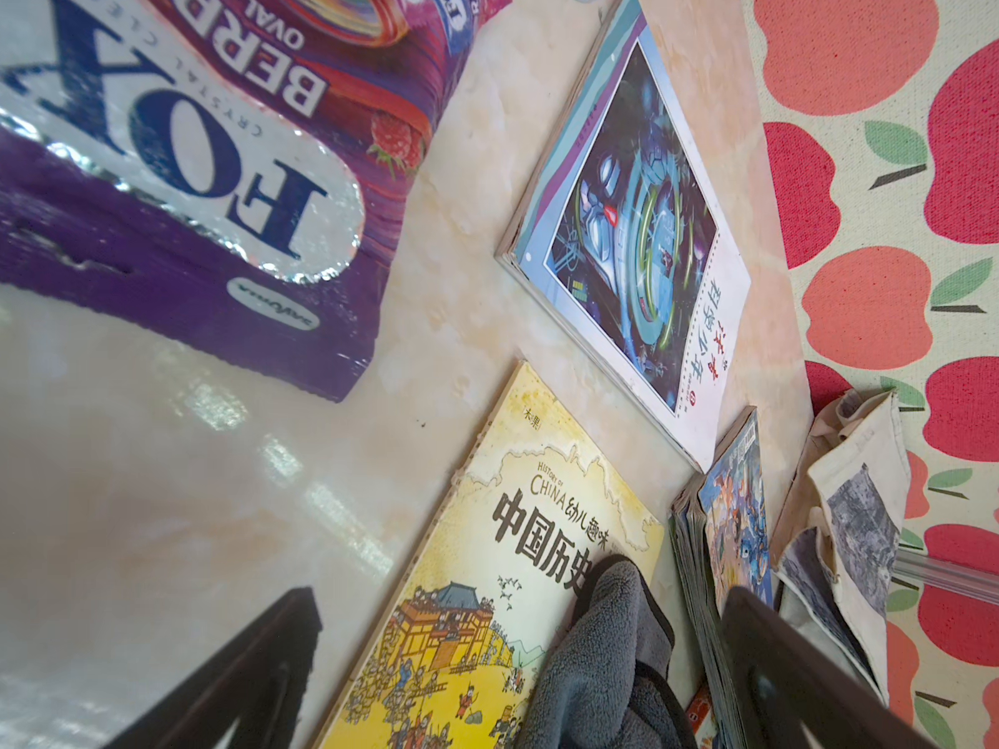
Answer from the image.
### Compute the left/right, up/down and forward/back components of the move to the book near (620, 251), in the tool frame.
Right: 6.1cm / up: 3.3cm / forward: 19.2cm

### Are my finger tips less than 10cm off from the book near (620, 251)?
No

